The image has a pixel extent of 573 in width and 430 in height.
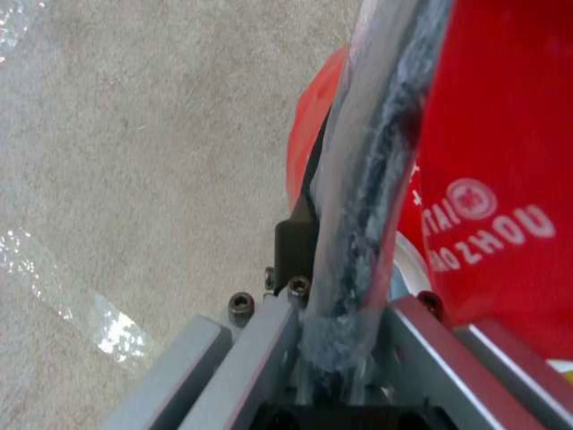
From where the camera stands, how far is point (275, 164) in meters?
0.448

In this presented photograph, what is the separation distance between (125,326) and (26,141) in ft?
0.758

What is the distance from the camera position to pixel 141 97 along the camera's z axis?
42.1cm

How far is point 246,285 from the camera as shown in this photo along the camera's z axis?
1.399 ft

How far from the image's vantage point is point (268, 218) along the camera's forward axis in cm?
43.9

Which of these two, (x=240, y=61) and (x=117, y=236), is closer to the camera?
(x=117, y=236)

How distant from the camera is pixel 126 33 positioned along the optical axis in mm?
424

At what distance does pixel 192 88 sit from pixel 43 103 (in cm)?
20.1

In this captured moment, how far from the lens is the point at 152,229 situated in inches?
16.19

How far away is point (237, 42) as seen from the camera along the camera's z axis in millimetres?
452

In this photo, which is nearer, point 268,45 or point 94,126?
point 94,126

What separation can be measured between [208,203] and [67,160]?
19.5 centimetres

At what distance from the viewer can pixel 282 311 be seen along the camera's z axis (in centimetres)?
8.9

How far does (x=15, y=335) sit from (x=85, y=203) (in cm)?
15.0

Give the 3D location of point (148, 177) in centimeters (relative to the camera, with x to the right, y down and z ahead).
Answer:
(-19.6, -4.0, 41.5)

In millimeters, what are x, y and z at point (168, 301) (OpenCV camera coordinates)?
(-165, 91, 408)

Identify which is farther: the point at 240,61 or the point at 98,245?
the point at 240,61

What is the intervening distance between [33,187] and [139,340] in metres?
0.210

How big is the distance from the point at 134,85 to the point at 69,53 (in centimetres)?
9.2

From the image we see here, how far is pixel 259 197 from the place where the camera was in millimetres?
440

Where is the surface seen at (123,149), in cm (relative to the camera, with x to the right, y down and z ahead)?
(-23.1, -6.9, 41.2)
